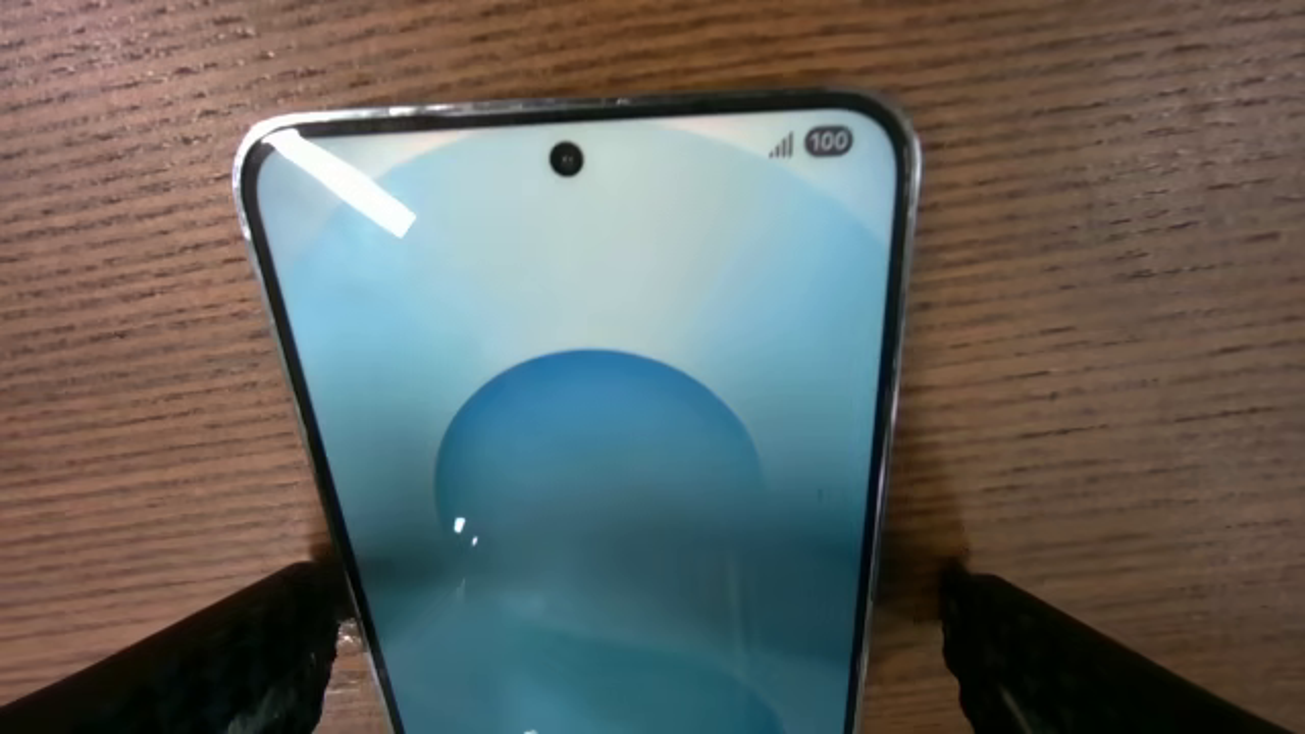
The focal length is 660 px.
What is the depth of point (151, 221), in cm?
7.9
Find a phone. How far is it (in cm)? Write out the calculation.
Location: (586, 282)
Edge pixels: (300, 411), (892, 411)
Span in pixels = 892 − 300 = 592 px
Real span ≈ 7.5 cm
Distance = focal length × real span ÷ span in pixels = 660 × 7.5 ÷ 592 = 8.4 cm
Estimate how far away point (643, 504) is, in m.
0.087
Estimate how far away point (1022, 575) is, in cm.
10.1
